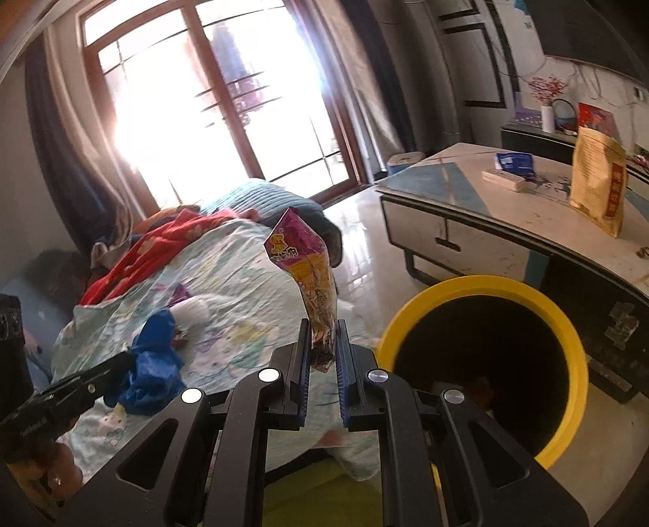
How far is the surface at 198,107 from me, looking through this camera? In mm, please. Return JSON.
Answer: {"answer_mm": 1322}
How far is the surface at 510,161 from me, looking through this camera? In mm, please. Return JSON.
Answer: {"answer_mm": 639}
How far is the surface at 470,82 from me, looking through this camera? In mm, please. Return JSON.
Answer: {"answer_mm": 1425}
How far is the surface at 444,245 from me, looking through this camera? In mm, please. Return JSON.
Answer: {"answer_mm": 758}
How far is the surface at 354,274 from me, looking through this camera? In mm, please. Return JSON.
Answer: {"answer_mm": 1251}
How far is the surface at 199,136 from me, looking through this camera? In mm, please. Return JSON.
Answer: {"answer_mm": 1425}
